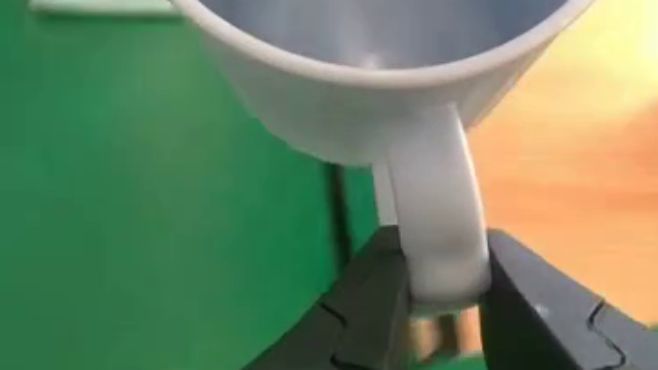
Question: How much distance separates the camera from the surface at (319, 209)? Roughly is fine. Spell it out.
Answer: sixteen inches

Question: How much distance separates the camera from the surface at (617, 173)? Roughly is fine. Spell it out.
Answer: eleven inches

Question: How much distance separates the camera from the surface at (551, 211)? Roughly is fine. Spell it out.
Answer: ten inches

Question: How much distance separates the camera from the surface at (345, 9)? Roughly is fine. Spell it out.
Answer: six inches

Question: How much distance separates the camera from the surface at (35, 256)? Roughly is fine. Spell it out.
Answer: fifteen inches

